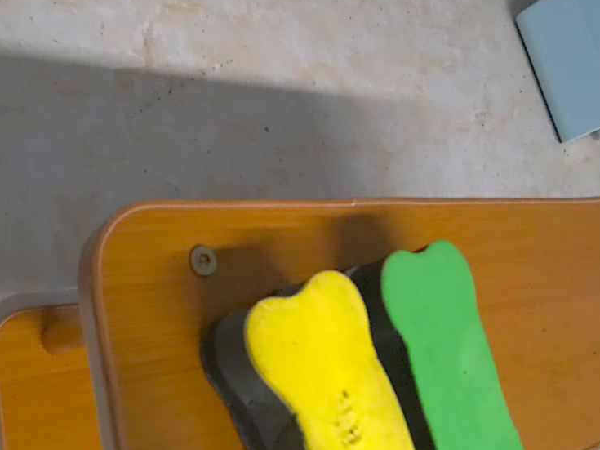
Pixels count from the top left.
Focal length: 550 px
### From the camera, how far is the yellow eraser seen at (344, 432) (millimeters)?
128 millimeters

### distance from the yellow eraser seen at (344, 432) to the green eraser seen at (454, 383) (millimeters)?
45 millimeters

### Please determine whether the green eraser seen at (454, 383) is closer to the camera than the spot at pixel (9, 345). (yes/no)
yes

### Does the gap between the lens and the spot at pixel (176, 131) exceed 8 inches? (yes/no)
yes

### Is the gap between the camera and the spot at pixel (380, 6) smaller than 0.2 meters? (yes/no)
no

